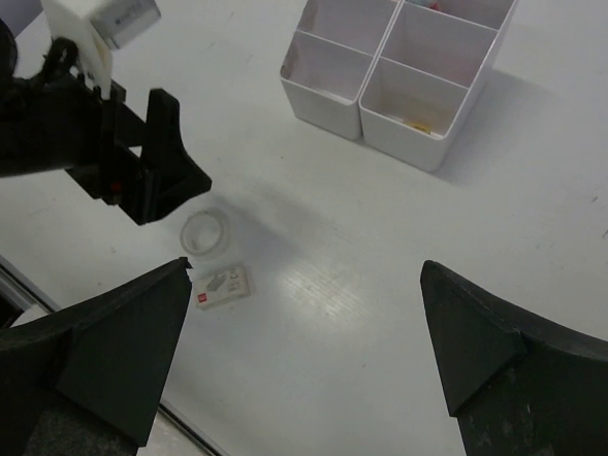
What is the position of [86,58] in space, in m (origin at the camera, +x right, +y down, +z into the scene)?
(-0.137, -0.107, 0.256)

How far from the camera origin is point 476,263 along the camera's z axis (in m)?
0.39

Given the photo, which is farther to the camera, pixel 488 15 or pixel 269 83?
pixel 269 83

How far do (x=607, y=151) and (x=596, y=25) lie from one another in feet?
0.55

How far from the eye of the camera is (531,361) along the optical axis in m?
0.07

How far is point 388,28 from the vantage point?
38.0 cm

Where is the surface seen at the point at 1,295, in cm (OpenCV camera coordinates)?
(-34.8, 7.8, 47.7)

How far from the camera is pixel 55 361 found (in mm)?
77

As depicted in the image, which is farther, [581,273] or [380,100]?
[380,100]

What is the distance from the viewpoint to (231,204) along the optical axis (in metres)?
0.47

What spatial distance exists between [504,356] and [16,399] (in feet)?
0.29

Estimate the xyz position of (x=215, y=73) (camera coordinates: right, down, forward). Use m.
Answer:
(-0.117, -0.204, 0.534)

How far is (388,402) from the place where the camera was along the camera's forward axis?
1.208 ft

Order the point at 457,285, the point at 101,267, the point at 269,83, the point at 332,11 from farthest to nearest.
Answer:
1. the point at 269,83
2. the point at 101,267
3. the point at 332,11
4. the point at 457,285

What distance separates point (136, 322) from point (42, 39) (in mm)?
695

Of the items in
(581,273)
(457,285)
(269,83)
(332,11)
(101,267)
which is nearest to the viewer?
(457,285)

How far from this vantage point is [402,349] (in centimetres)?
38.0

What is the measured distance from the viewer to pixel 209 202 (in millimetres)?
471

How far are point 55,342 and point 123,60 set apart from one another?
595 millimetres

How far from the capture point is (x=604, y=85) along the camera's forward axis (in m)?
0.43

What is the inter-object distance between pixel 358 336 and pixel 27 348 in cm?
34.5

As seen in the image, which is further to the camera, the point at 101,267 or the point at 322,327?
the point at 101,267

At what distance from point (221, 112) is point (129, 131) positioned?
0.17 metres
